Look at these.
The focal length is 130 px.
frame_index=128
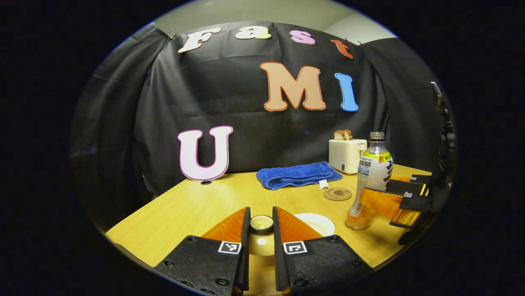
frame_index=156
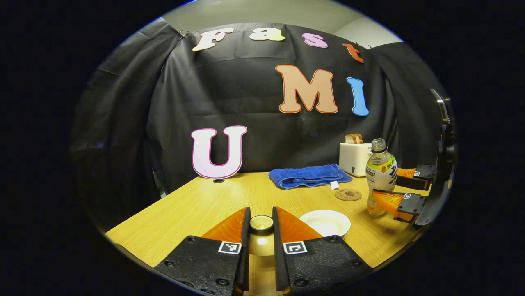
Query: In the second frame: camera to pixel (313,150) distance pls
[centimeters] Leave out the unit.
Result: 74.5
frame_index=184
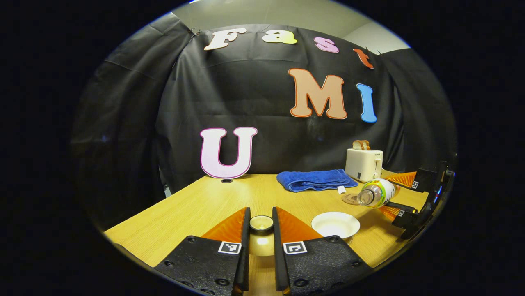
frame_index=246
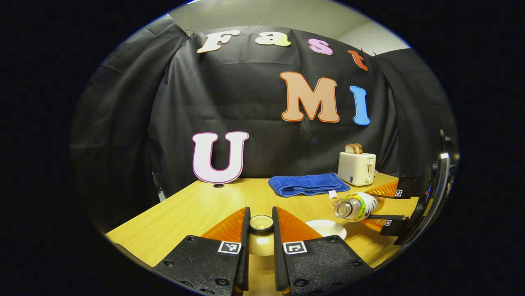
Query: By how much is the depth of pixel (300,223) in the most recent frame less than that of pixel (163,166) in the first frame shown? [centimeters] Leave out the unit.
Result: 44.8
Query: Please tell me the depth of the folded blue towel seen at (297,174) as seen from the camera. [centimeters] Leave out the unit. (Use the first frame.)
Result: 52.2
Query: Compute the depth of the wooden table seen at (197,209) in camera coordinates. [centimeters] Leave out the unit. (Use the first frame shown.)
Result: 29.4
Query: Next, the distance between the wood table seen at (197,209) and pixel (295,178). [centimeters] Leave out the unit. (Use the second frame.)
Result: 37.3
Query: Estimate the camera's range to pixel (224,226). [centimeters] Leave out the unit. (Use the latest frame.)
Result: 10.0
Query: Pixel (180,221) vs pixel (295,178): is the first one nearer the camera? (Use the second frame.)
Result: yes
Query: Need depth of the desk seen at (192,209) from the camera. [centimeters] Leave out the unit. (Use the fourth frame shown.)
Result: 30.7
